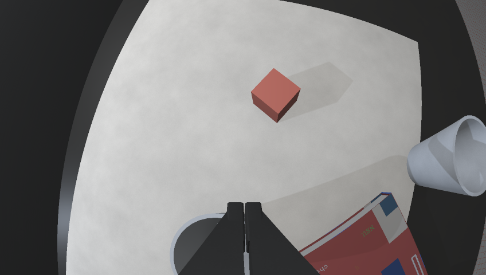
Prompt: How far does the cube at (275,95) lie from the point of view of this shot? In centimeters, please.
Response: 20.2 centimeters.

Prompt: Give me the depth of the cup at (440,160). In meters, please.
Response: 0.139 meters.

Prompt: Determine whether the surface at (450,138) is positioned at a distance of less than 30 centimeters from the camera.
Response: Yep.

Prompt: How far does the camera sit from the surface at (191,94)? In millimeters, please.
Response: 249 millimeters.

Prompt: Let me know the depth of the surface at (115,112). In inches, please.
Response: 10.1 inches.

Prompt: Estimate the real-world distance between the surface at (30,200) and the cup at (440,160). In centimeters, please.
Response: 73.3 centimeters.

